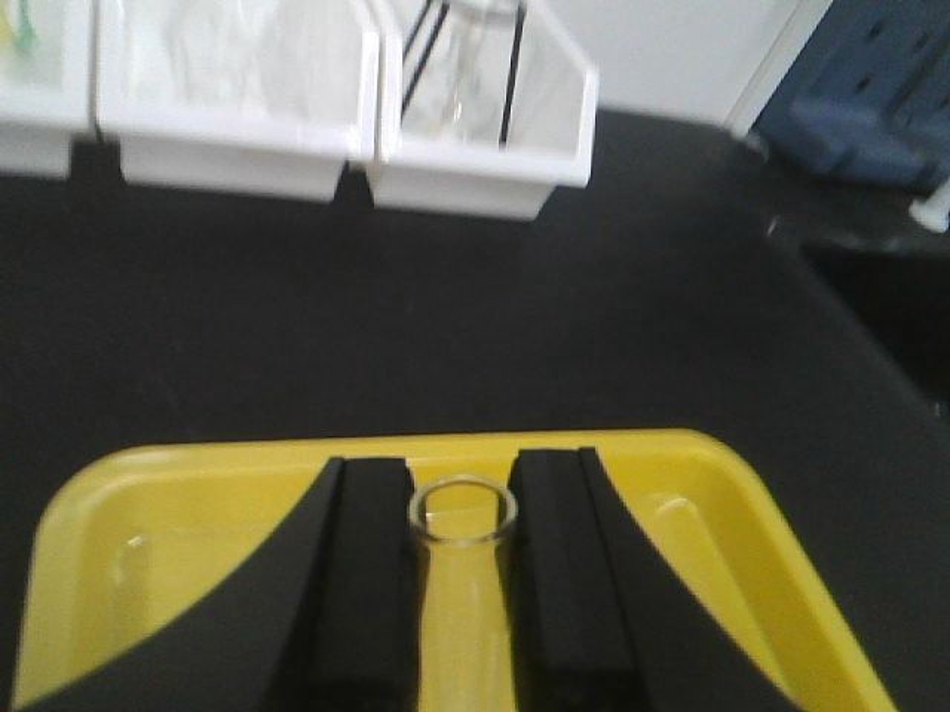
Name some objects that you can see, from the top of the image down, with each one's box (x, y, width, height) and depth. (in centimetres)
1. white plastic bin: [96, 0, 284, 200]; 51.7 cm
2. white plastic bin: [367, 0, 231, 221]; 55.2 cm
3. dark blue object: [756, 0, 194, 187]; 84.1 cm
4. yellow tray: [15, 430, 880, 282]; 29.7 cm

